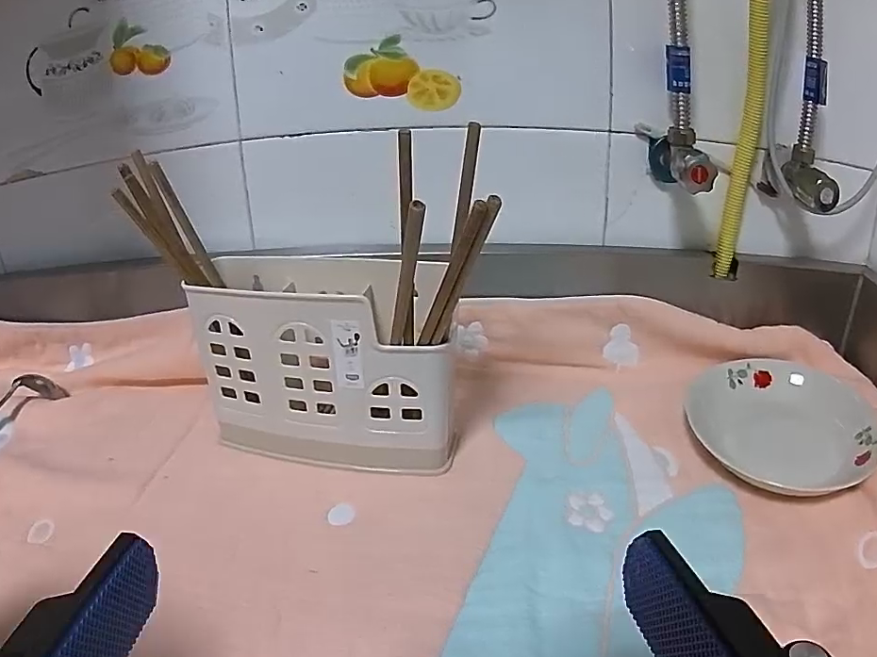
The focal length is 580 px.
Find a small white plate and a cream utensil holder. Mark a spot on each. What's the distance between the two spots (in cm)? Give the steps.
Small white plate: pixel (783, 425), depth ≈ 41.5 cm
Cream utensil holder: pixel (306, 383), depth ≈ 40.6 cm
Difference in the image plane ≈ 40.1 cm
Depth difference = 41.5 - 40.6 = 0.9 cm
Total distance = √(difference in the image plane² + depth difference²) = √(40.1² + 0.9²) = 40.1 cm
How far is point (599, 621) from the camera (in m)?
0.30
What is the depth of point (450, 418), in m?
0.42
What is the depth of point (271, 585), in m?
0.34
